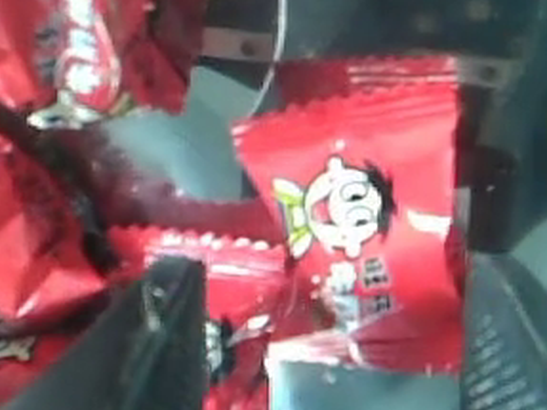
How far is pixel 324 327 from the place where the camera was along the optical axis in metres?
0.136

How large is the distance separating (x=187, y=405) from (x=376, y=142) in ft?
0.135

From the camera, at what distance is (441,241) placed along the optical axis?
0.424 feet

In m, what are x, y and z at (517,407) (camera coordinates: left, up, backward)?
(-0.025, -0.020, -0.097)

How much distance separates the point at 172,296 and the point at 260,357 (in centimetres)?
4.0

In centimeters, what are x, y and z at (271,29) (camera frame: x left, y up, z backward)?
(0.0, 2.5, -13.3)

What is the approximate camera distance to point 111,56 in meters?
0.116

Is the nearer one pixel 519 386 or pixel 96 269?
pixel 519 386

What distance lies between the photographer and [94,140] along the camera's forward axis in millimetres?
146

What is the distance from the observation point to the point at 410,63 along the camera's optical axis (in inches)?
5.11

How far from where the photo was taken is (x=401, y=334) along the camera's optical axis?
0.134 metres

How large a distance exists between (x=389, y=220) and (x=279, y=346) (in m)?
0.025

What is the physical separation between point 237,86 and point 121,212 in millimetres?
29

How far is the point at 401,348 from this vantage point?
0.444 feet

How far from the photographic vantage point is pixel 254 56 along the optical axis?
0.136 meters

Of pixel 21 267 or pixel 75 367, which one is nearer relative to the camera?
pixel 75 367

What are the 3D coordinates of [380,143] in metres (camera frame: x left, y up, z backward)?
(-0.014, 0.008, -0.127)

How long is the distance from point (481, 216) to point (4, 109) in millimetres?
72

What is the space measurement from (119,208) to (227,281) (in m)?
0.023

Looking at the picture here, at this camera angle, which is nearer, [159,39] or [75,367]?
[75,367]

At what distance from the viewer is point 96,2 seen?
11.2cm
